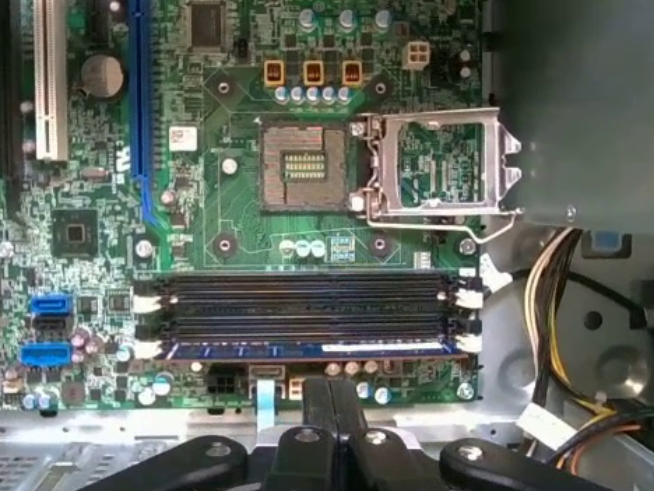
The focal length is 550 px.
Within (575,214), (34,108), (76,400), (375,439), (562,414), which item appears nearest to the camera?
(375,439)

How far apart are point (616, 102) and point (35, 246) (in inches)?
9.79

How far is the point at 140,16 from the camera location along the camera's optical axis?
0.790 feet

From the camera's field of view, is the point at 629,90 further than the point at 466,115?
No

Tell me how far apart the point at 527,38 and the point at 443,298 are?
0.12 metres

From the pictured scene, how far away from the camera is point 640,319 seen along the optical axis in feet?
0.97

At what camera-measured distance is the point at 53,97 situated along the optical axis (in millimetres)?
236

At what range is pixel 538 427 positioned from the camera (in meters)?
0.26

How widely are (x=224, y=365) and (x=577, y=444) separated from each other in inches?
6.41

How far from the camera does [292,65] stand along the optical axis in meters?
0.26

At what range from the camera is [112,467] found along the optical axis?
247 millimetres

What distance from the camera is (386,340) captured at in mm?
267

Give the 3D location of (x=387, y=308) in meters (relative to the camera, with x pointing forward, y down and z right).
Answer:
(0.273, 0.030, 0.029)

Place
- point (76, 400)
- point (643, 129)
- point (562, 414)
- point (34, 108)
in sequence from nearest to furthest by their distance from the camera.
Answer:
point (643, 129), point (34, 108), point (76, 400), point (562, 414)

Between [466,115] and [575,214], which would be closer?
[575,214]

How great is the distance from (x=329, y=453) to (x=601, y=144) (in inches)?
5.60

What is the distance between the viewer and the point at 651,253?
0.30m

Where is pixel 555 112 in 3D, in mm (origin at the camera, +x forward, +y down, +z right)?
(218, -52, 89)

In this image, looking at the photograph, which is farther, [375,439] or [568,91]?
[568,91]

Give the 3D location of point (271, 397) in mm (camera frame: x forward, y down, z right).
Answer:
(254, 70, -26)

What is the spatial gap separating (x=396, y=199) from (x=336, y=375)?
0.09m

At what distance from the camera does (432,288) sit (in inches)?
10.65

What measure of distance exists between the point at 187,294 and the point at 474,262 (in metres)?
0.14
